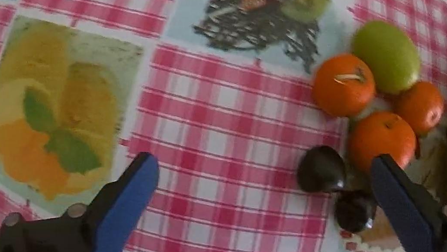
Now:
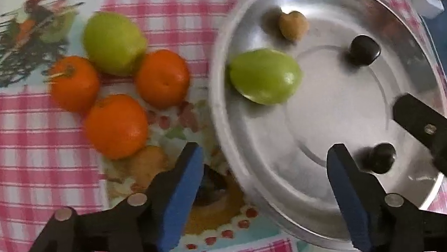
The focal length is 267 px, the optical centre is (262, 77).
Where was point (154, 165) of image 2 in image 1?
hidden
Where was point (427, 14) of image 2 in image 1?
out of view
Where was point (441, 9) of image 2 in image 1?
out of view
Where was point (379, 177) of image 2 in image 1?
out of view
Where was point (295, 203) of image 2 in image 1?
out of view
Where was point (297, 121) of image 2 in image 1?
out of view
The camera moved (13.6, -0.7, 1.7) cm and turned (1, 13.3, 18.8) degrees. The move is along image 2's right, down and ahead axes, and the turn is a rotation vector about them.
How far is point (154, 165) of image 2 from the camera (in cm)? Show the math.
Match in image 1: hidden, so can't triangulate
Depth ≈ 14.0 cm
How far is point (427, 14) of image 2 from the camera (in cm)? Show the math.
Match in image 1: out of view, so can't triangulate
Depth ≈ 33.2 cm
